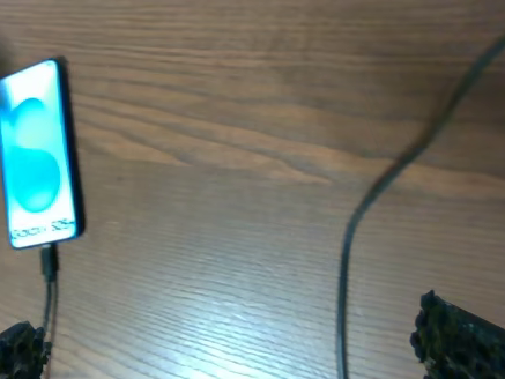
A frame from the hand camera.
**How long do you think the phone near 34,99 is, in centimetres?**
15.3 centimetres

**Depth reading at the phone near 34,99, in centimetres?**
31.8 centimetres

